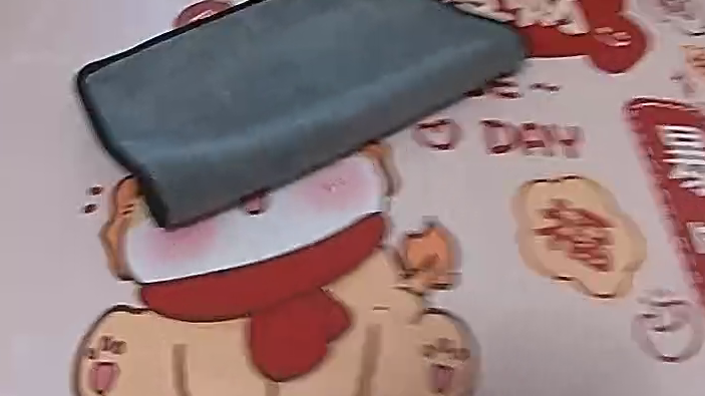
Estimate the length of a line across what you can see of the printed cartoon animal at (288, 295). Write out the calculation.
True size ≈ 19.9 cm
Edge pixels: (102, 315), (457, 278)
Size in pixels = √((457 − 102)² + (315 − 278)²) = 357 px
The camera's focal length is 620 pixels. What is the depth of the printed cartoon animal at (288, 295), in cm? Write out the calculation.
Depth = focal length × true size ÷ size in pixels = 620 × 19.9 ÷ 357 = 34.6 cm
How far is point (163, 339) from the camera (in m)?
0.316
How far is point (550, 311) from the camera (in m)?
0.335
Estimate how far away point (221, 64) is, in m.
0.428
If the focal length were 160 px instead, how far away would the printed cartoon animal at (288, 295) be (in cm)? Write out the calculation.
Depth = focal length × true size ÷ size in pixels = 160 × 19.9 ÷ 357 = 8.9 cm
